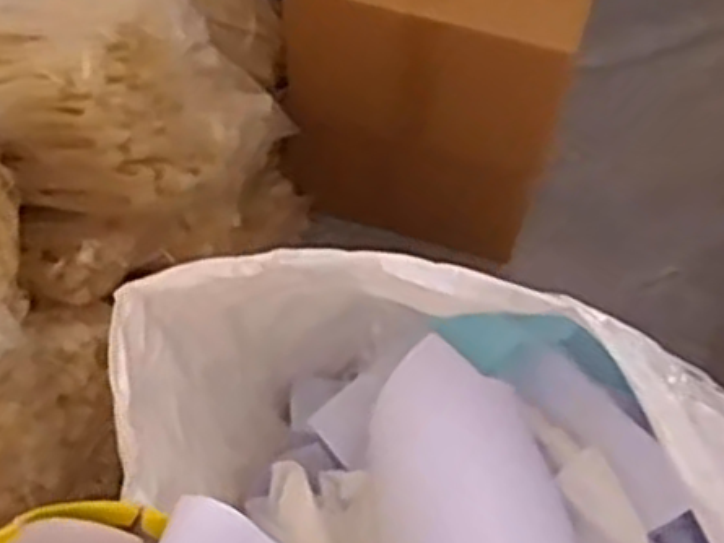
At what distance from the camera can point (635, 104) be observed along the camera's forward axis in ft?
5.668

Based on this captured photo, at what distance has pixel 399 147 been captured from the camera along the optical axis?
134.0 cm

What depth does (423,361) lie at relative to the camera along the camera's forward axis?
636 millimetres

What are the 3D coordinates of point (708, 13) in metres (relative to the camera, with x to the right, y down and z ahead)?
(0.550, -0.409, 1.704)

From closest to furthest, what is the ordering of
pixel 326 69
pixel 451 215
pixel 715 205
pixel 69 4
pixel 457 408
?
pixel 457 408, pixel 69 4, pixel 326 69, pixel 451 215, pixel 715 205

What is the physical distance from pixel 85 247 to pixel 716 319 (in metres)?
0.864

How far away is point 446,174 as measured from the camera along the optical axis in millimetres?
1352

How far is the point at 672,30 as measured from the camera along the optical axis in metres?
1.710

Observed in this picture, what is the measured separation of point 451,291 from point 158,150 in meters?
0.398

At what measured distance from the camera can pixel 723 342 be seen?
143.3 centimetres

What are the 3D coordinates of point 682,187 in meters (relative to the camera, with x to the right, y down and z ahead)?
(0.521, -0.136, 1.748)

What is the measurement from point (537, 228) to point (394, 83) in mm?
309

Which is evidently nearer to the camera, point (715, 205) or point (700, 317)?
point (700, 317)

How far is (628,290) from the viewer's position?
4.709 ft

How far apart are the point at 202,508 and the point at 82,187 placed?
0.460 meters

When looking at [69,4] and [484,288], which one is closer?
[484,288]

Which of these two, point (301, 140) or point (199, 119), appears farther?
point (301, 140)

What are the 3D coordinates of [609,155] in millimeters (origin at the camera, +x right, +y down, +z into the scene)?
(399, -188, 1733)

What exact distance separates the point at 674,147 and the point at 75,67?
1.189 meters

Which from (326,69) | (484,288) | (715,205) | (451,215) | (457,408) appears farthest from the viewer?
(715,205)

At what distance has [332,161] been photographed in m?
1.372

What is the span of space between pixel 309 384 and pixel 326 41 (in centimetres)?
52.3

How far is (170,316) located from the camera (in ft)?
2.260
